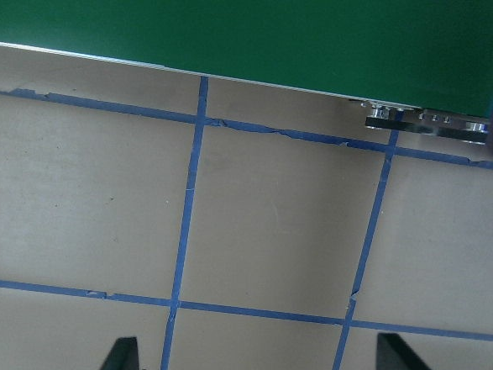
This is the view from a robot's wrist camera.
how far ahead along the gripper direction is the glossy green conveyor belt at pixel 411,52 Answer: 243mm.
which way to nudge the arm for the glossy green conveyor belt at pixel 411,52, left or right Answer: Right.
